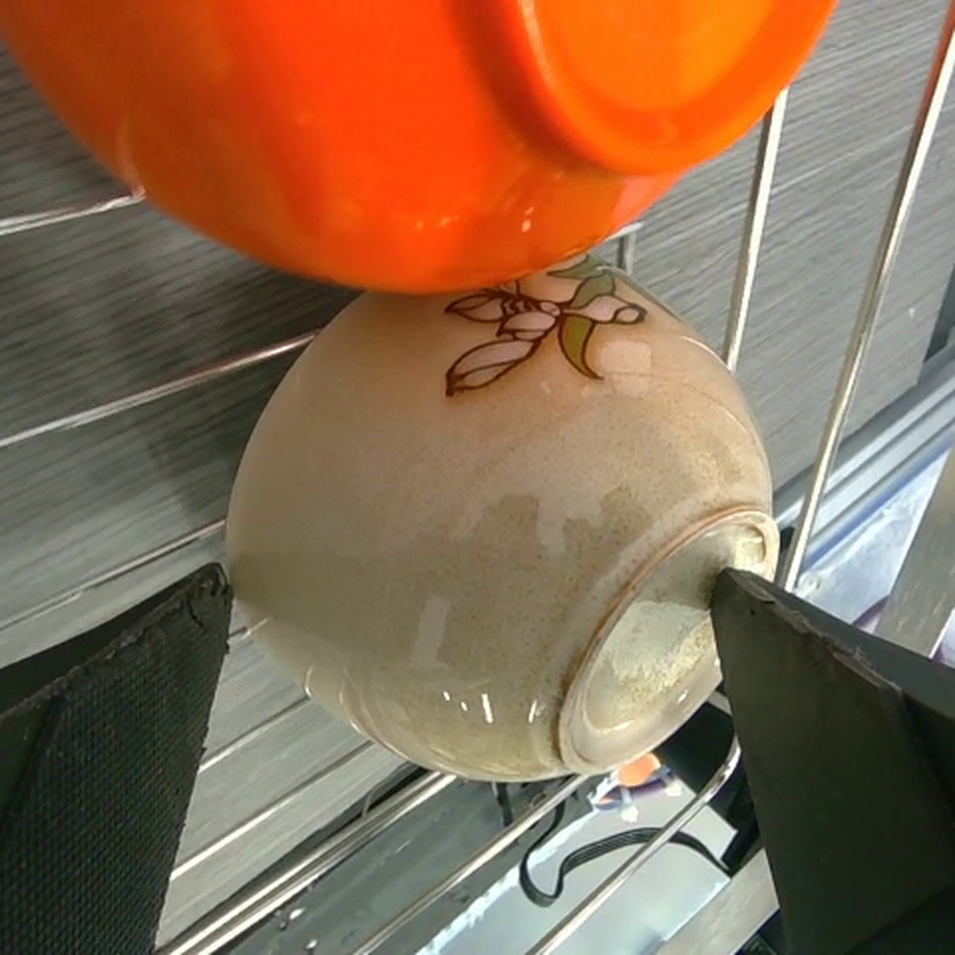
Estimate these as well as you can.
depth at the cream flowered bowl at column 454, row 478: 0.118 metres
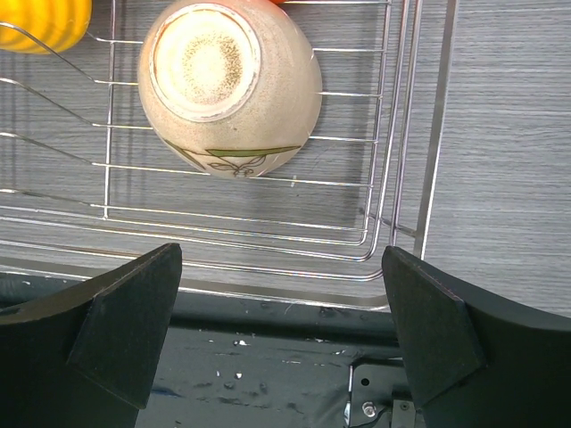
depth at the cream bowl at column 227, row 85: 0.177 metres
